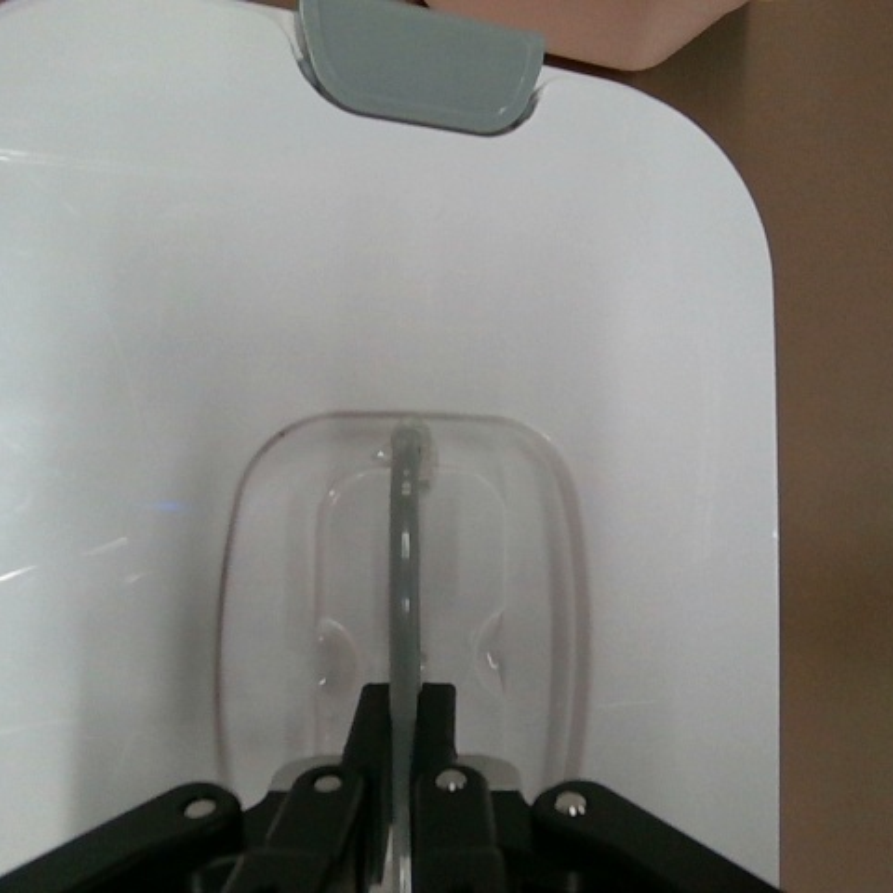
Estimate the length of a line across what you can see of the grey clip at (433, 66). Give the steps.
Physical size: about 6.9 cm
Endpoints: (298, 43), (537, 85)
Apparent size = sqrt((537 - 298)^2 + (85 - 43)^2) = 243 px
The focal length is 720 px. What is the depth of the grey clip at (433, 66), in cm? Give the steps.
Depth = focal length * physical size / apparent size = 720 * 6.9 / 243 = 20.4 cm
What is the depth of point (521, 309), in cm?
21.7
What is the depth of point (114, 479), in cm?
19.0
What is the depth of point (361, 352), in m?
0.208
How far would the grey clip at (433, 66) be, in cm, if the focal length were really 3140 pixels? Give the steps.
Depth = focal length * physical size / apparent size = 3140 * 6.9 / 243 = 89.2 cm
